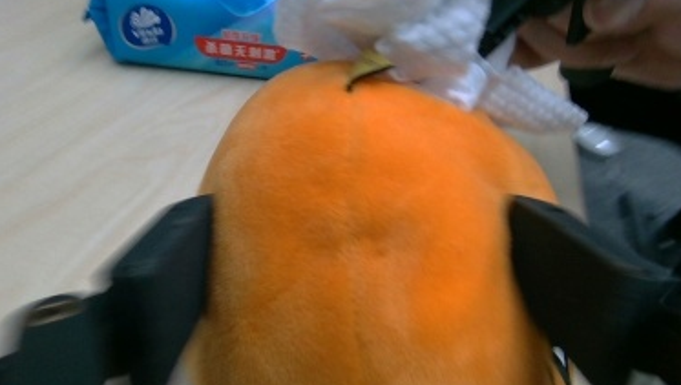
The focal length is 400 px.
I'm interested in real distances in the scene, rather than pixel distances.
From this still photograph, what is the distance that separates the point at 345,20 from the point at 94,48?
0.892 feet

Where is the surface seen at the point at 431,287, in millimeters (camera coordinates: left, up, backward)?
(-17, -18, -77)

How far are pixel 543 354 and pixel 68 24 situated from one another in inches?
15.03

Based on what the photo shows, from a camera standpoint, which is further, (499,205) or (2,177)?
(2,177)

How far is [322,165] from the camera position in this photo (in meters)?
0.083

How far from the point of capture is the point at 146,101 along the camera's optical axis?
25.2cm

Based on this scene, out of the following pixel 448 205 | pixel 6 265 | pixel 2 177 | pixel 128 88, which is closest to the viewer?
pixel 448 205

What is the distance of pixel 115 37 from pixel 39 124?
0.079 meters

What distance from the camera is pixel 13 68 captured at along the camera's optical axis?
25.5 cm

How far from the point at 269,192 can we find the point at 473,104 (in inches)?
2.63

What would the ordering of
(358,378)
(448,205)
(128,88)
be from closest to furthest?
(358,378) < (448,205) < (128,88)

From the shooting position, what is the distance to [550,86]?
0.355 meters

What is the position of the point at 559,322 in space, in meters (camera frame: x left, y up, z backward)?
(-0.042, -0.025, -0.077)

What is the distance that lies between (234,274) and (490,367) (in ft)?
0.176

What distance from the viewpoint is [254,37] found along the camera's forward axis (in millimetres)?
260

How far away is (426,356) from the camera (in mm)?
83

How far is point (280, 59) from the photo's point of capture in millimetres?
273

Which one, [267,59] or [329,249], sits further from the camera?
[267,59]

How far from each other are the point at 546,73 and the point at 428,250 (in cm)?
36.0

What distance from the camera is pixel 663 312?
6.2 centimetres

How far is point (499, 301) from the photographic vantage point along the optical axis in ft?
0.270

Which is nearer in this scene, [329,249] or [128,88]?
[329,249]

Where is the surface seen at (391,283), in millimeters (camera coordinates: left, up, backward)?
(-10, -18, -77)
